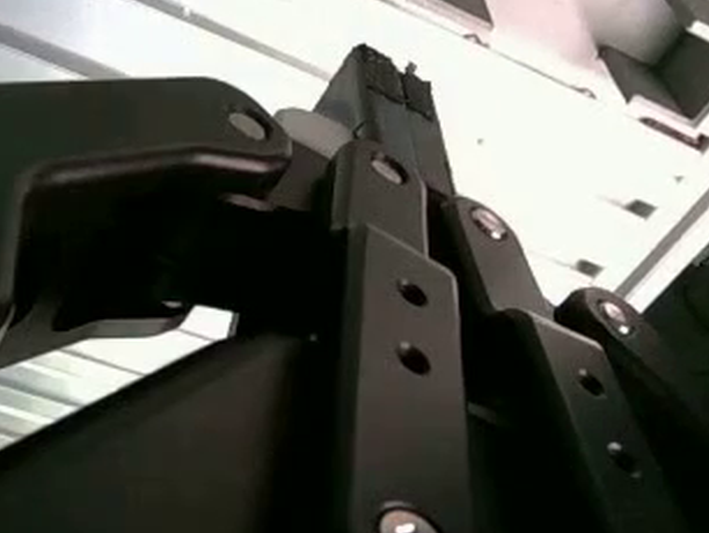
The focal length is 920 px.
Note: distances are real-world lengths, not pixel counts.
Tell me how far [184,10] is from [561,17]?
0.480 ft

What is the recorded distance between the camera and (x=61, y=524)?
0.064 meters

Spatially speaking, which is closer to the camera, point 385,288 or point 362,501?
point 362,501

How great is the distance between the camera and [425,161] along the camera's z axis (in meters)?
0.147

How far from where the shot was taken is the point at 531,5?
358 mm

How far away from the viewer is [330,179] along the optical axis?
12.5cm

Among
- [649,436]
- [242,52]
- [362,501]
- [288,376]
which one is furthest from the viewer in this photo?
[242,52]

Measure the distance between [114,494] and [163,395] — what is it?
0.013m

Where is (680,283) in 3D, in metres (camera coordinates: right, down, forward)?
(0.541, 0.029, 1.561)

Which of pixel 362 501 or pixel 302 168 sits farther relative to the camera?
pixel 302 168

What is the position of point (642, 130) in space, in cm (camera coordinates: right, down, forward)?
(12.4, -5.9, 40.6)

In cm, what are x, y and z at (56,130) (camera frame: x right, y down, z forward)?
(-3.2, -1.4, 9.6)

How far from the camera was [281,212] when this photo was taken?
0.119 metres

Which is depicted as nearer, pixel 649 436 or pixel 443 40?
pixel 649 436

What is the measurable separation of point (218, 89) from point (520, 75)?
11.05 inches

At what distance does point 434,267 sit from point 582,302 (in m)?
0.031

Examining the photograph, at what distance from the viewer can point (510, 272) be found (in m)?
0.131

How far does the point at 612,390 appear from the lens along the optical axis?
10.7 centimetres

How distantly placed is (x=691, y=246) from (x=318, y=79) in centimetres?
20.0

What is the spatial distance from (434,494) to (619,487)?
0.078 feet

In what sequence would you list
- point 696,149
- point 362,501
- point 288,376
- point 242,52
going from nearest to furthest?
point 362,501 < point 288,376 < point 242,52 < point 696,149

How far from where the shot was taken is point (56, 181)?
9.2 cm

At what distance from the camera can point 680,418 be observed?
0.117 meters
